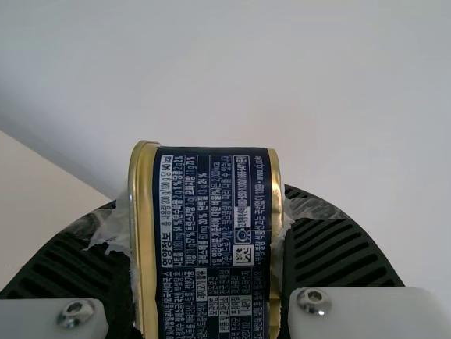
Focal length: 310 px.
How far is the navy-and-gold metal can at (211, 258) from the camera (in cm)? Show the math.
Actual size ≈ 4.3 cm
Endpoints: (135, 258), (270, 258)
Size in pixels = 270 - 135 = 135 px
Distance = focal length × actual size / size in pixels = 310 × 4.3 / 135 = 9.9 cm
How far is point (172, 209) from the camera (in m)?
0.097
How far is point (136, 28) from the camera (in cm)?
42.9
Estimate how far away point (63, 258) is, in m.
0.085
